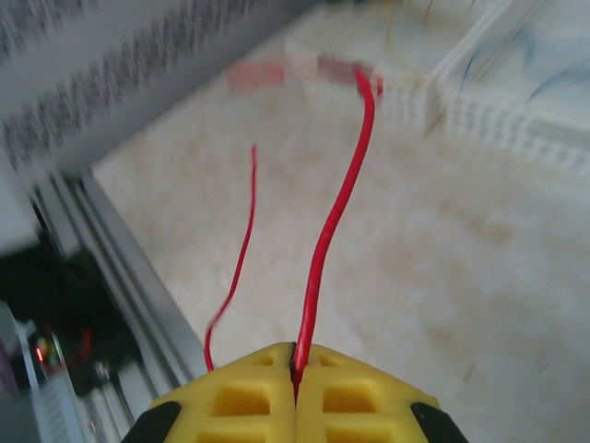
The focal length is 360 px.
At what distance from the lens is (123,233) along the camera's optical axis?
487 millimetres

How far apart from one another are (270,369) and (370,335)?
0.263m

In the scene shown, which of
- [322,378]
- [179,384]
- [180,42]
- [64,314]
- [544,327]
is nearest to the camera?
[322,378]

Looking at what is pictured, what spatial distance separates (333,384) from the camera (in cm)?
7.0

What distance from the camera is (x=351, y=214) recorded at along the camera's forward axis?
39.7 centimetres

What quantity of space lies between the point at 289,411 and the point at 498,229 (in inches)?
13.43

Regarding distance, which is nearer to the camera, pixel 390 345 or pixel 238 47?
pixel 390 345

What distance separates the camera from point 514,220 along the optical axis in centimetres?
34.2

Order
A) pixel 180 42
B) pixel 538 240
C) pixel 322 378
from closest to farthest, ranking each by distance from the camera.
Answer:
1. pixel 322 378
2. pixel 538 240
3. pixel 180 42

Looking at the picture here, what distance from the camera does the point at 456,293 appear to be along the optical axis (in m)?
0.319

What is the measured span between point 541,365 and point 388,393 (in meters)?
0.277

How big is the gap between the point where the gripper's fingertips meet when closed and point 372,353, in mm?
239

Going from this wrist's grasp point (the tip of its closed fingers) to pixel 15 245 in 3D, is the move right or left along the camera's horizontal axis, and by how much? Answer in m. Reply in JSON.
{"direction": "left", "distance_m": 0.239}

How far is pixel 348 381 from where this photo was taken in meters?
0.071

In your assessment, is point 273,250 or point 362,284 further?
point 273,250

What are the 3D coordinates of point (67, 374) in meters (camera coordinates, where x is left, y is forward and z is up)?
(0.240, 0.378, -0.157)

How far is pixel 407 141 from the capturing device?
43.3 cm

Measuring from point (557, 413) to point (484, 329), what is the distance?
2.78 inches

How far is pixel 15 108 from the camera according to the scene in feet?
1.754

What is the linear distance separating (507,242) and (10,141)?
687 mm

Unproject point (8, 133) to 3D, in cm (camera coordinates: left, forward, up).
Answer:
(43.6, 54.5, 14.0)

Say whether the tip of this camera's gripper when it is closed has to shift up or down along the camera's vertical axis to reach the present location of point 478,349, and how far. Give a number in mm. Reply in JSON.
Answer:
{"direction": "down", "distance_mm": 64}

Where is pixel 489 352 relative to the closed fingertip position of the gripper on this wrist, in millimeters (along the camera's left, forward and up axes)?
(-154, 194, -66)

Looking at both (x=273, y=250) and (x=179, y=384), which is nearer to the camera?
(x=179, y=384)

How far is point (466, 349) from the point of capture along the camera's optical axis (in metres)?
0.292

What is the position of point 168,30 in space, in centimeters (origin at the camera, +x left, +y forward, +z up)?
(21.5, 60.8, 32.9)

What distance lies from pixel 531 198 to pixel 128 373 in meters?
0.436
